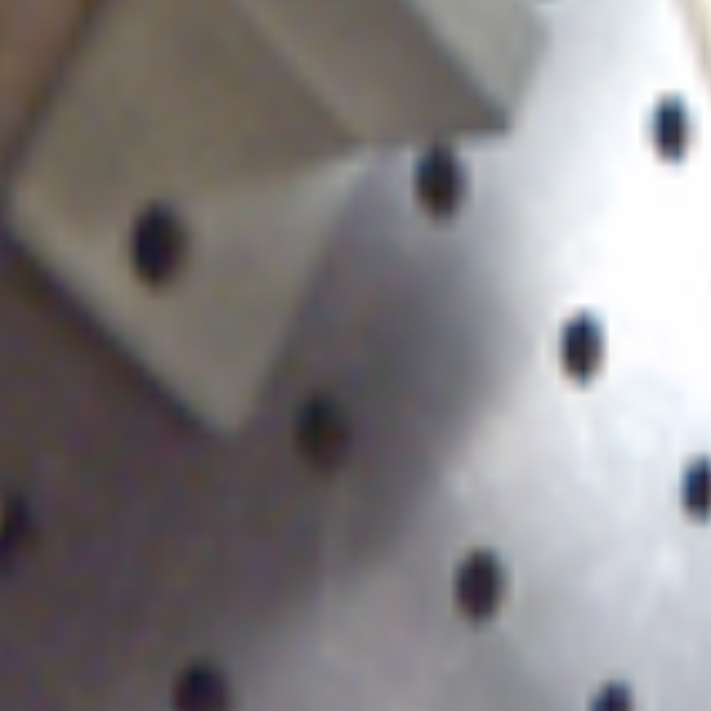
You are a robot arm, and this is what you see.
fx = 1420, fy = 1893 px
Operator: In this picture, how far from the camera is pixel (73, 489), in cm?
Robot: 13.3 cm
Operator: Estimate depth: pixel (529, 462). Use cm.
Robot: 16.0 cm
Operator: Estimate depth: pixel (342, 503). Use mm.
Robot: 148 mm
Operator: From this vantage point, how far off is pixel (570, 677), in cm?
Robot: 16.5 cm
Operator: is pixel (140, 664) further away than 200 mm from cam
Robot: no
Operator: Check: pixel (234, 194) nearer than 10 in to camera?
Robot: yes
